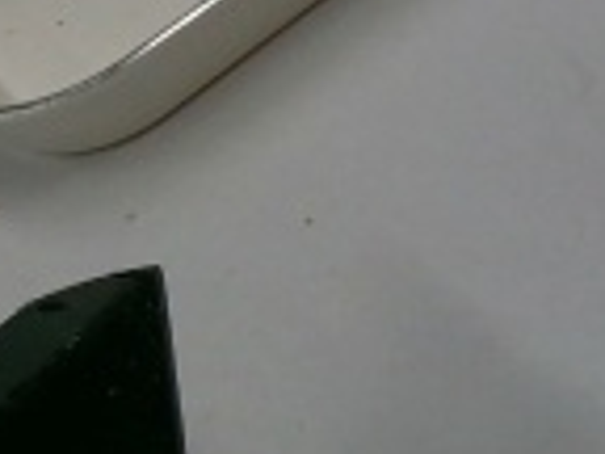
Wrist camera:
the tray seen at column 123, row 73 z distance from camera:
0.16 metres
point column 430, row 6 z distance from camera:
0.17 metres
point column 565, row 14 z distance from camera:
0.16 metres
point column 380, row 115 z distance from camera:
0.16 metres
